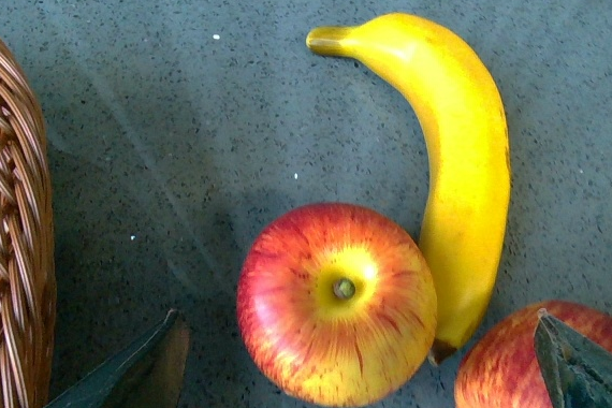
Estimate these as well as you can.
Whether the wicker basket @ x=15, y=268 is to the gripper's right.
no
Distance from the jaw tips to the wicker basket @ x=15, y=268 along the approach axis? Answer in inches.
around 1.0 in
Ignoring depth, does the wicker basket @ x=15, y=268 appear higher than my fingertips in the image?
yes
